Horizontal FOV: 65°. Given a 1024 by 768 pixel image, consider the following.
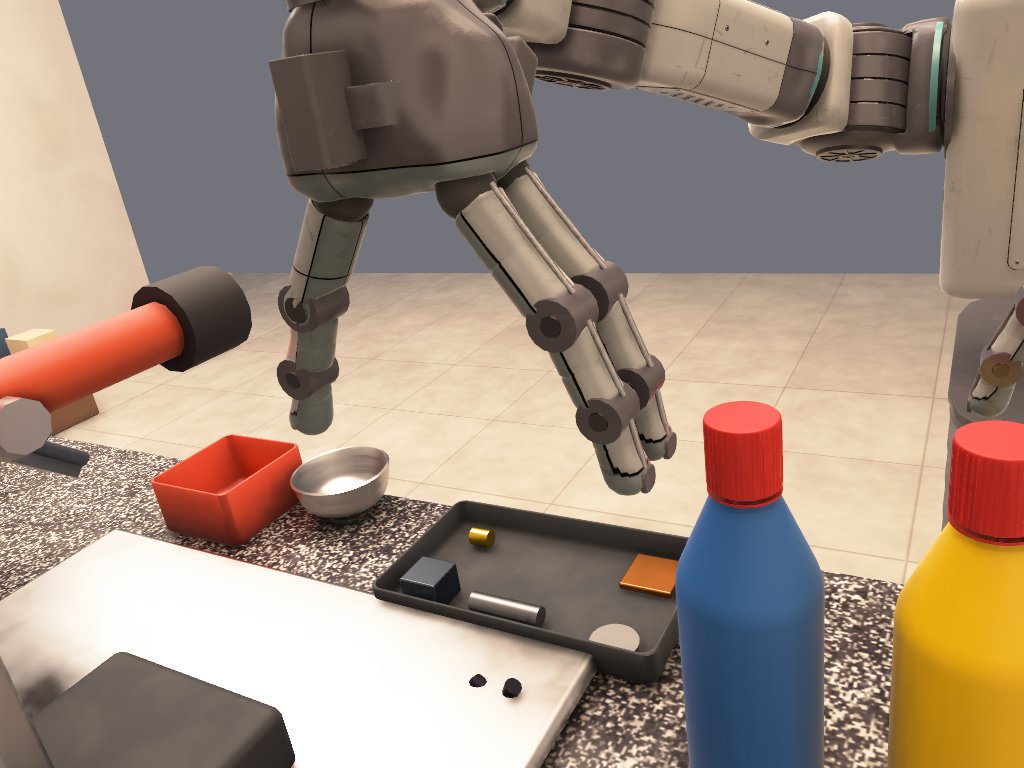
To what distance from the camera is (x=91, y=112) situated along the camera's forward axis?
168.60 inches

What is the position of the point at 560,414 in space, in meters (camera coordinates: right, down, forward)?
(0.187, 0.118, 3.107)

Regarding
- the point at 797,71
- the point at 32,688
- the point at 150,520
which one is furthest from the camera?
the point at 150,520

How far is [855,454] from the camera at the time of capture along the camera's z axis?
2.521 m

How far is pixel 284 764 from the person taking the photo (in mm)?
492

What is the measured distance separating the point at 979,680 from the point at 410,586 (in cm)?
41.8

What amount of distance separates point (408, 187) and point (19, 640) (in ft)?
2.021

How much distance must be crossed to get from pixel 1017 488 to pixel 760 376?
2.978 metres

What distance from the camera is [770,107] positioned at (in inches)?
26.56

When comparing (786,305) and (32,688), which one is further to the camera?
(786,305)

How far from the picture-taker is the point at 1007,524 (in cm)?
30.5

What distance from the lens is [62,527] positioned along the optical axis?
34.40 inches

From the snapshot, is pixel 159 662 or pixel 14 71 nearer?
pixel 159 662

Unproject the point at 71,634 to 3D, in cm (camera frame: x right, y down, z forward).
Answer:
(-36.1, 20.5, 65.8)

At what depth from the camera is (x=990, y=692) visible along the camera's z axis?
0.316 metres

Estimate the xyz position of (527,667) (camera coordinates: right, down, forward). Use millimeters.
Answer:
(11, 193, 548)

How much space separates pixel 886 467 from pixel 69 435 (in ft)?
11.055

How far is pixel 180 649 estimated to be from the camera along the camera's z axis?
62.0cm

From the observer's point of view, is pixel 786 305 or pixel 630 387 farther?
pixel 786 305

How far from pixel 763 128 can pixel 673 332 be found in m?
3.060

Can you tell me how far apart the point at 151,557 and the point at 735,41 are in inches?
26.72

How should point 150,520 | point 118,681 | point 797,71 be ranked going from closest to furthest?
point 118,681
point 797,71
point 150,520

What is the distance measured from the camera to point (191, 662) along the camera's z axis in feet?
1.980
